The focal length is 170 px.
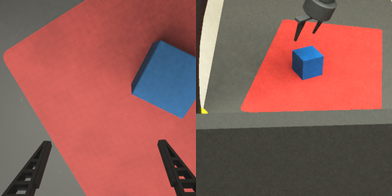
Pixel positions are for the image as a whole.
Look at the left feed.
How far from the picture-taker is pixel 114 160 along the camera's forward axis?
0.796 ft

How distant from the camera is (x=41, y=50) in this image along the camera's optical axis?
21.9 centimetres

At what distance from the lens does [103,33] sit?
20.0cm

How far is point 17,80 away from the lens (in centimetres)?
23.6

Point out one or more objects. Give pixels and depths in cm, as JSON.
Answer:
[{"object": "block", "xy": [171, 78], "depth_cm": 14.9}]

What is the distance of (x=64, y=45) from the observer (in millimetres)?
212

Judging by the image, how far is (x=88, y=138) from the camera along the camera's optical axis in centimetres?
24.1

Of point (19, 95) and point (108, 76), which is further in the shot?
point (19, 95)

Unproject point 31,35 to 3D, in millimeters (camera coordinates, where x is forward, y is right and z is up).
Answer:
(216, -82, 78)

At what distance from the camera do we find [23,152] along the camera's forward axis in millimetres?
266

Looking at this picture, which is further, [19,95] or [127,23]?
[19,95]

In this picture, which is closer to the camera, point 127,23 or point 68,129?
point 127,23

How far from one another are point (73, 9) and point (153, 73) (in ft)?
0.40

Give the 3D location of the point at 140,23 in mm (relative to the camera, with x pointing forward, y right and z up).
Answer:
(190, 48, 84)

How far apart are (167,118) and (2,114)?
0.759 feet

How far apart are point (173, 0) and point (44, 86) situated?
18.3 centimetres

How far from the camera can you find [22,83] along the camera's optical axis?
23.6 centimetres

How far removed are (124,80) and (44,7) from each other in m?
0.13
